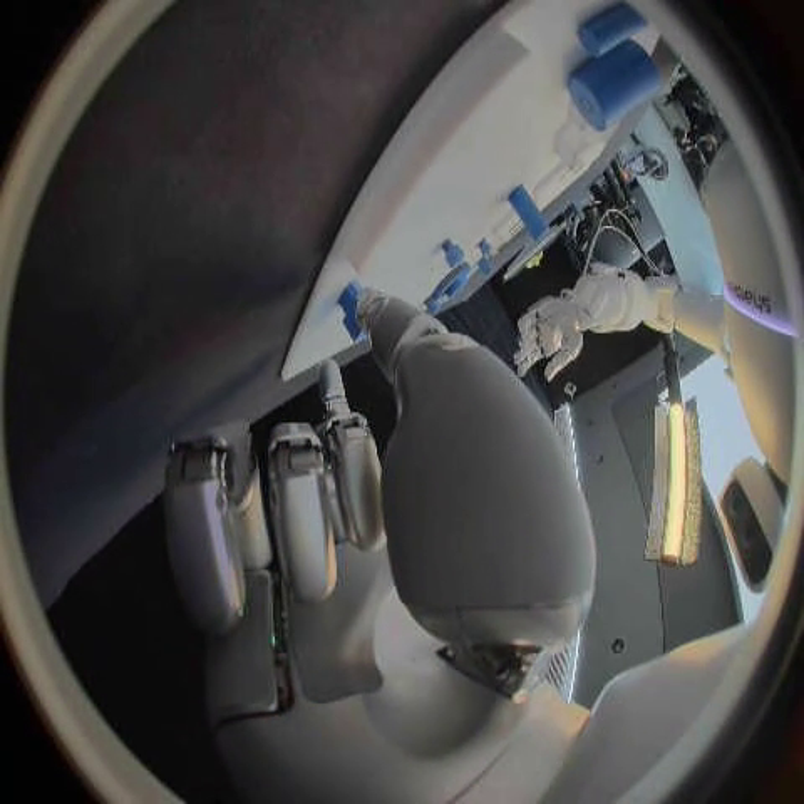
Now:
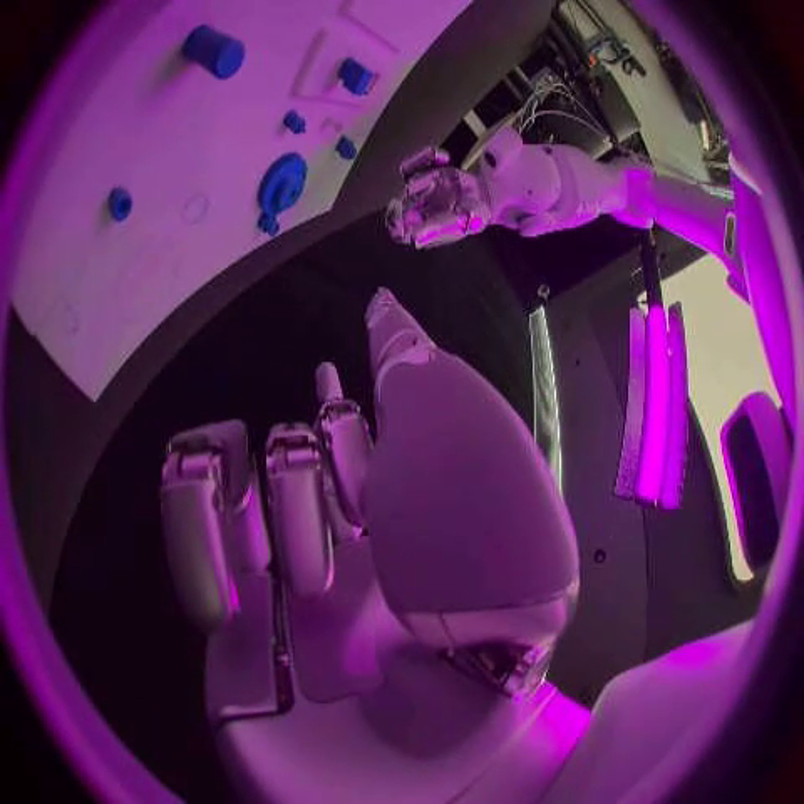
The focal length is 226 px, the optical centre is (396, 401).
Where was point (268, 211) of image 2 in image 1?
[440, 297]
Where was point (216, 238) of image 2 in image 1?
[411, 301]
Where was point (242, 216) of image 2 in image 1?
[426, 293]
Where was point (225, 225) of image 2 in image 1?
[420, 294]
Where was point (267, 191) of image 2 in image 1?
[450, 283]
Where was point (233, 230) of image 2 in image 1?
[418, 300]
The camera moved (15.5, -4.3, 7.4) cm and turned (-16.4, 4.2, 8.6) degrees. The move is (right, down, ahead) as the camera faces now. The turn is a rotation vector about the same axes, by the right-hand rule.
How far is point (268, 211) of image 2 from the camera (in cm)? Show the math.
Same point in image 1: (440, 297)
Lens distortion: too large to triangulate
Depth by eye ~ 18.7 cm
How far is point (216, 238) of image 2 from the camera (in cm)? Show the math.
Same point in image 1: (411, 301)
Lens distortion: too large to triangulate
Depth by eye ~ 15.6 cm
